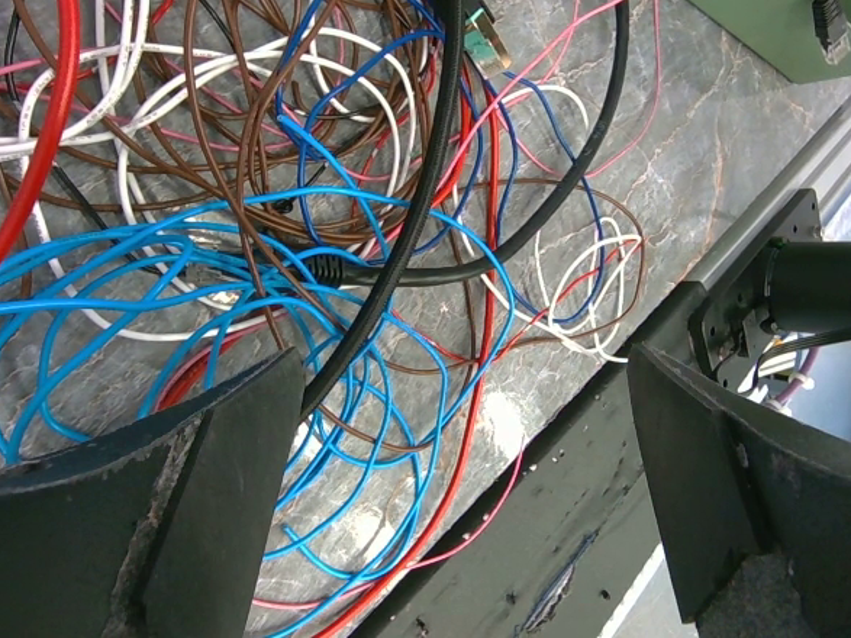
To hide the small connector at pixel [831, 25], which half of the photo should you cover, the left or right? right
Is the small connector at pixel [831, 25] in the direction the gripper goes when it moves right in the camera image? yes
